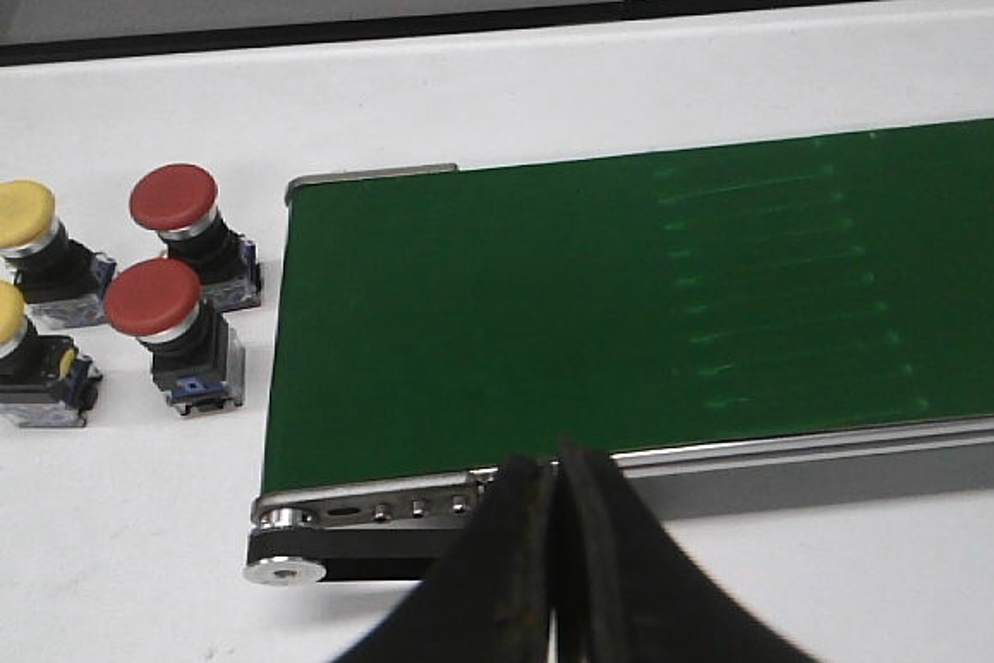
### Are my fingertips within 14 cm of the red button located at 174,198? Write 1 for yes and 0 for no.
0

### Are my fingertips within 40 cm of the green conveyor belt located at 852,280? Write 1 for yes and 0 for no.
1

